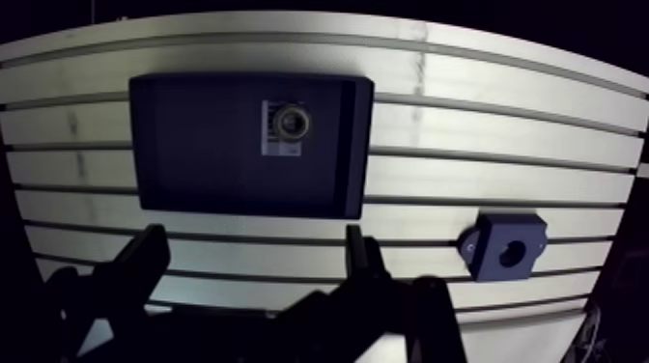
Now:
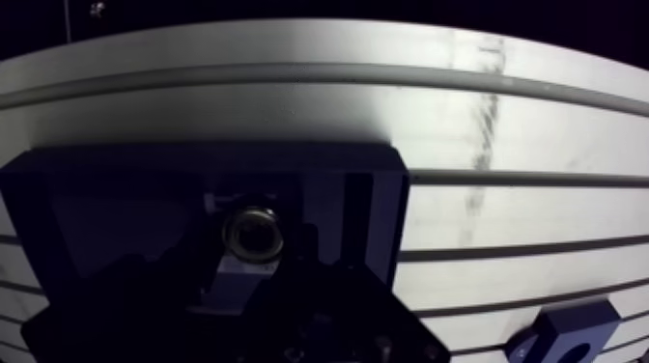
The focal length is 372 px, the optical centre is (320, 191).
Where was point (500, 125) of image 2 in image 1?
[428, 70]
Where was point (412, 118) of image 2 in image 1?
[377, 63]
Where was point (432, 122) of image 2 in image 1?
[387, 66]
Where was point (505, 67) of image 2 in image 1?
[427, 38]
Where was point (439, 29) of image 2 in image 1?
[390, 18]
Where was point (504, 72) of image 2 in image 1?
[427, 41]
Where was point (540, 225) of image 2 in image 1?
[463, 137]
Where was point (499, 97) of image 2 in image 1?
[425, 54]
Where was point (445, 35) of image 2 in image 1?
[393, 21]
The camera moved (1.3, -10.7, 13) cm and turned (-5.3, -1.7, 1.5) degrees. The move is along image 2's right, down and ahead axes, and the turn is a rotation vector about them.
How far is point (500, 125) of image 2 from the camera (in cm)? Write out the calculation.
In image 1: (428, 70)
Lens distortion: too large to triangulate
Depth by eye ≈ 16.6 cm
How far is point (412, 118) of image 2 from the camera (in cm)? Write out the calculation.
In image 1: (377, 63)
Lens distortion: too large to triangulate
Depth by eye ≈ 16.4 cm
